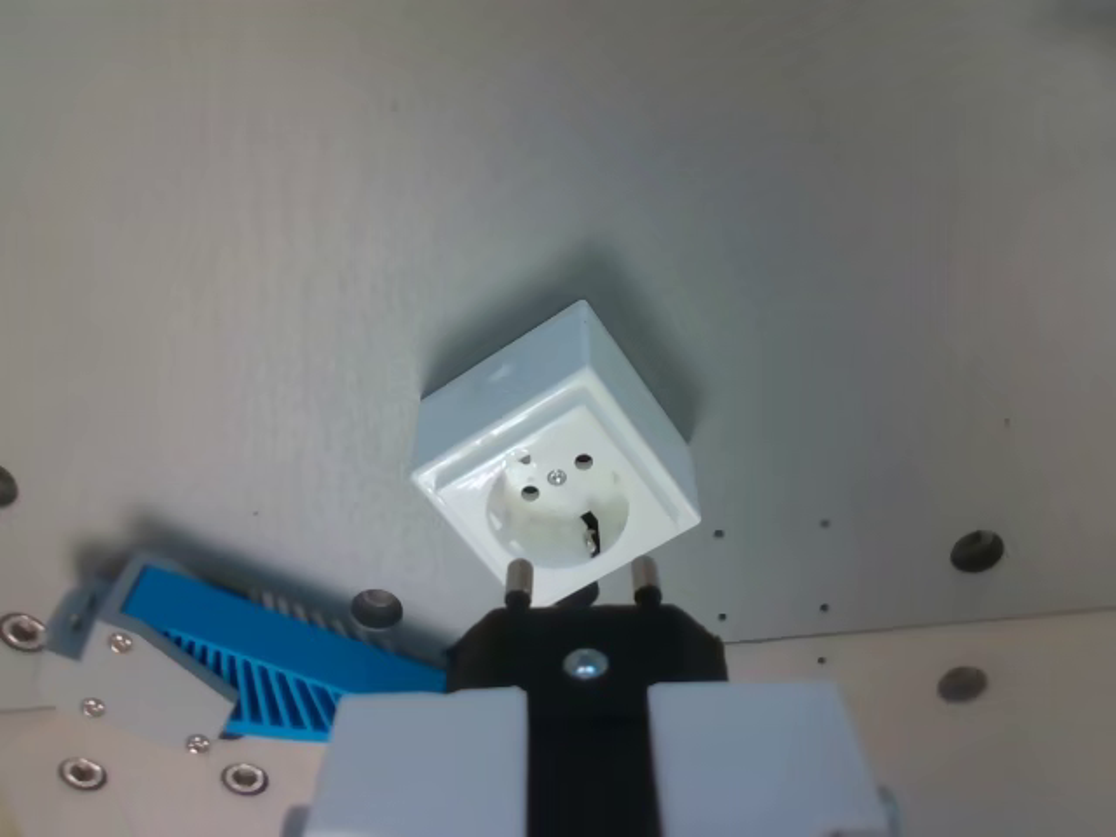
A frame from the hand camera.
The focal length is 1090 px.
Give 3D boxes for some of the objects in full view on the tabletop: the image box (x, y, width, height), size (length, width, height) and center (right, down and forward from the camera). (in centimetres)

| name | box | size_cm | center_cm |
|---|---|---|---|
| white power socket | [412, 302, 289, 303] | [6.1, 6.0, 5.0] | [0.1, 0.9, 31.9] |

